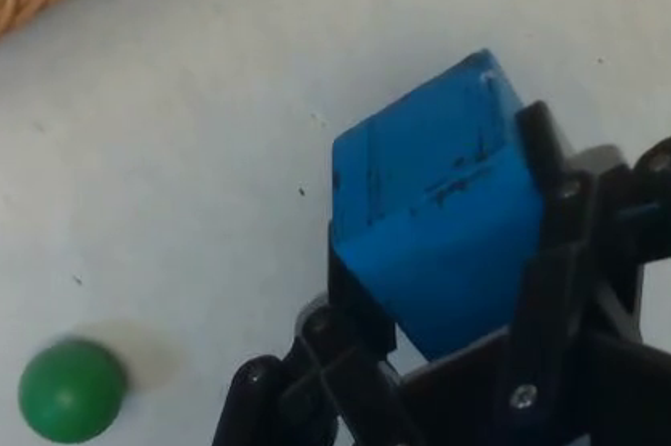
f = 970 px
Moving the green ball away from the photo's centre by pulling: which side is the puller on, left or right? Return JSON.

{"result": "left"}

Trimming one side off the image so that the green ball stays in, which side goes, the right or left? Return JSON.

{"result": "right"}

